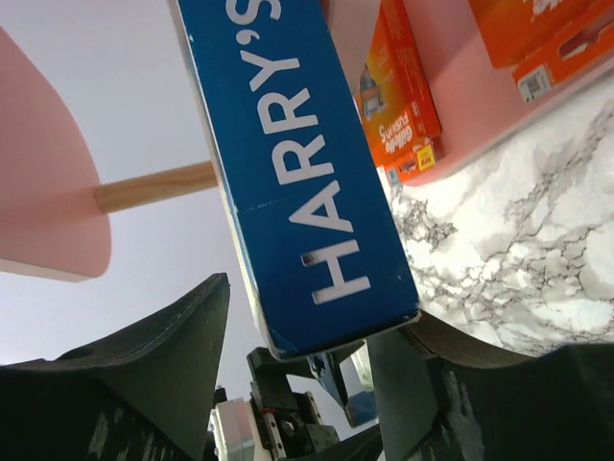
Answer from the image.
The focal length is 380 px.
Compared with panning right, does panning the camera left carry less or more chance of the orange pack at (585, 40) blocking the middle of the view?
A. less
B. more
A
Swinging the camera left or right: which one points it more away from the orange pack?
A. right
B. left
B
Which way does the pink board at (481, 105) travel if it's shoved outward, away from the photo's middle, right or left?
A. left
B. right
B
